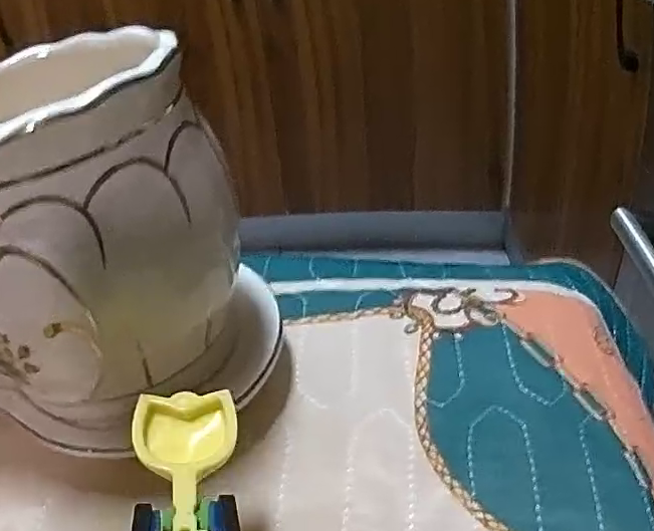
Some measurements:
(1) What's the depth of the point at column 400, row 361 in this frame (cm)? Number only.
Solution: 21.6
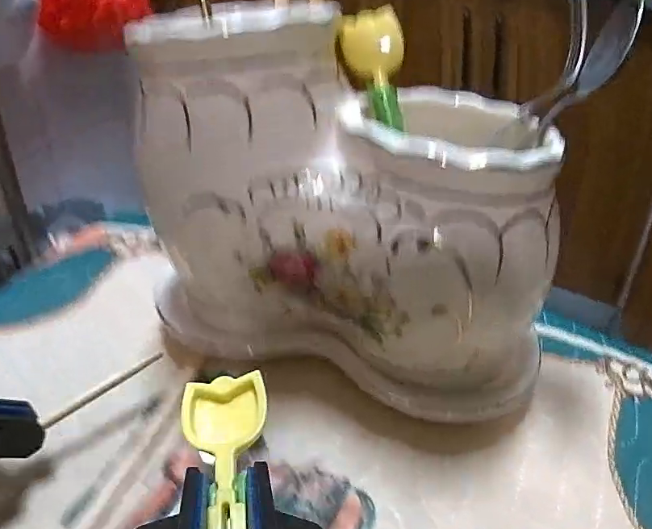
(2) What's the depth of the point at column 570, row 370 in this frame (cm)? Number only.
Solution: 23.2
